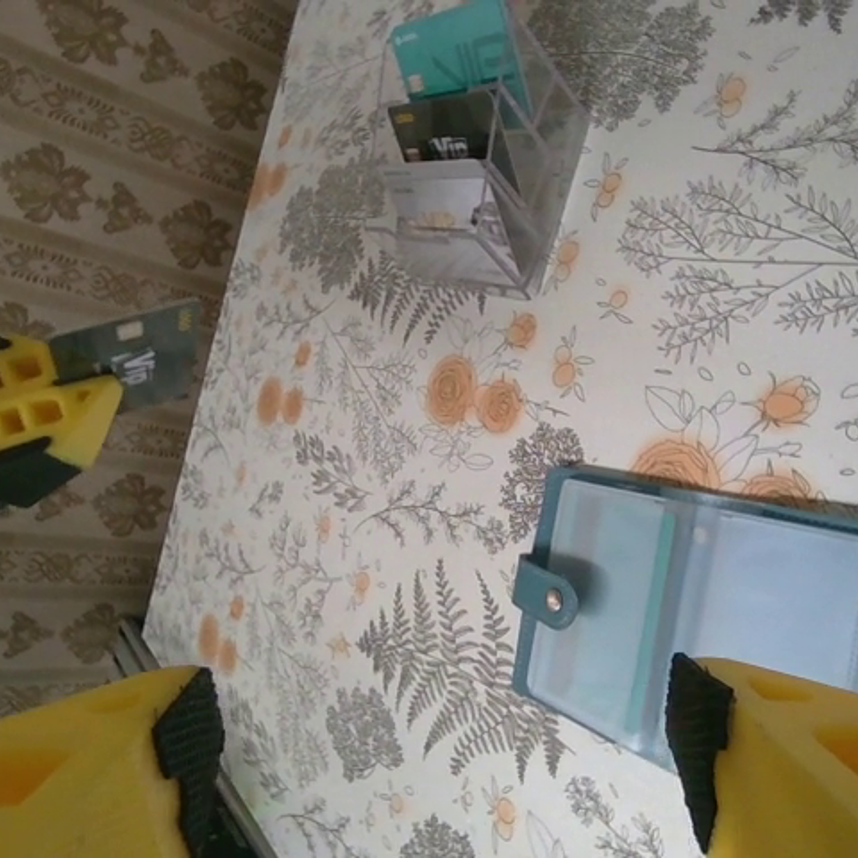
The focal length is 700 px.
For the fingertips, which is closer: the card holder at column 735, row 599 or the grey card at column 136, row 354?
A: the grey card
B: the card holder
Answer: B
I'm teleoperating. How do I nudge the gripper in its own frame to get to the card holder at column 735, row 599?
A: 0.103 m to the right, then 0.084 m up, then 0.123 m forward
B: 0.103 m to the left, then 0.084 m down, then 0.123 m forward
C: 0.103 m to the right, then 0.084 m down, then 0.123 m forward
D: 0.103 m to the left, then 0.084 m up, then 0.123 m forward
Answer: C
